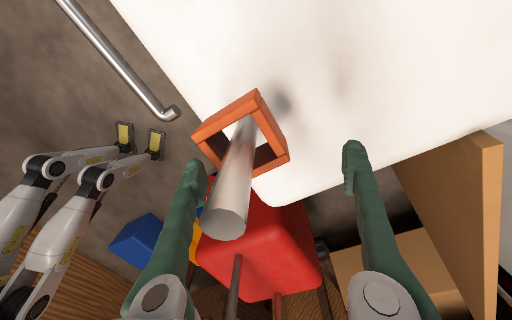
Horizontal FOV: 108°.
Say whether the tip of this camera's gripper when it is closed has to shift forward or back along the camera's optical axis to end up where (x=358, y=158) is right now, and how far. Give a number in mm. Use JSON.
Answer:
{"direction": "back", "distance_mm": 39}

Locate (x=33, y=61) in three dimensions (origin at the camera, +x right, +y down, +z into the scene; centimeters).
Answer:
(-123.6, -54.7, 103.9)

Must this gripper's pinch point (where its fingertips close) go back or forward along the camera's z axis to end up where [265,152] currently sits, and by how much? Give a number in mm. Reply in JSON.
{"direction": "forward", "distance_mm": 28}

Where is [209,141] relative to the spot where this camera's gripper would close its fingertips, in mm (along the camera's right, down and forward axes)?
(-59, -22, 6)

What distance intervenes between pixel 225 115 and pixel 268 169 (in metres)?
0.07

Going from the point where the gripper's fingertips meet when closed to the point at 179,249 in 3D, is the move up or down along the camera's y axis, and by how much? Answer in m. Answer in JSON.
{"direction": "down", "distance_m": 0.042}

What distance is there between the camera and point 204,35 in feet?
0.71

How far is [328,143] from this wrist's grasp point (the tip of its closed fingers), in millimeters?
143

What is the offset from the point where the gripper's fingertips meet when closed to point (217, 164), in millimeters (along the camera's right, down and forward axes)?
(-52, 0, 11)

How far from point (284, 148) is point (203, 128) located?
7.7 cm

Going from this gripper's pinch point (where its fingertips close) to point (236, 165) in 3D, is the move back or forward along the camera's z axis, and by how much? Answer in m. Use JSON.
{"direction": "back", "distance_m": 0.046}

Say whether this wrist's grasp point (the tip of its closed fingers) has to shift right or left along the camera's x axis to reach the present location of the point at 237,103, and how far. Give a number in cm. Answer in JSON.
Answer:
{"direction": "left", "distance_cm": 3.1}

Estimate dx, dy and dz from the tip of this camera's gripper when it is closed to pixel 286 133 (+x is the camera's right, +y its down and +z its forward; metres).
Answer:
(0.031, -0.043, 0.098)

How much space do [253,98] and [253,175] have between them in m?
0.08

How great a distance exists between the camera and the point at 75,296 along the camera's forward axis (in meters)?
1.80

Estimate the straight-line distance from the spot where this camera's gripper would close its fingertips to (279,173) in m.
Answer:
0.14

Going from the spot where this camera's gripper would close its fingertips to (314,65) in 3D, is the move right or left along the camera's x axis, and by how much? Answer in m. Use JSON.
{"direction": "right", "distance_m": 0.058}

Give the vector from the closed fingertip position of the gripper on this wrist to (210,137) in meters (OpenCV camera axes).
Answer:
(-0.059, -0.027, 0.011)

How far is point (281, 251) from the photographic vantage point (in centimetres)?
77.7

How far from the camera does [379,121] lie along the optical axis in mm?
258
